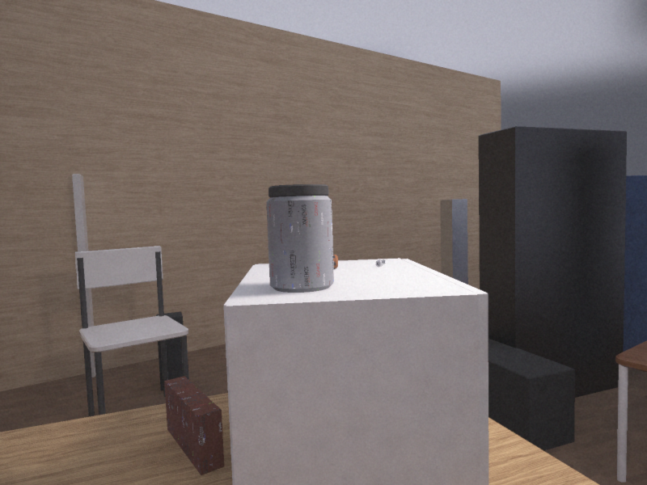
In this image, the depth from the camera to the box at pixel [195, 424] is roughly 26 inches.
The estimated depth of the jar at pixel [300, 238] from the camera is 22 inches.
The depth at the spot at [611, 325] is 94 inches.
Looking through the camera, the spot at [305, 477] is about 21 inches away.
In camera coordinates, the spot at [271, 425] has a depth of 20 inches.
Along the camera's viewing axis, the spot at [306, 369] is 20 inches out.
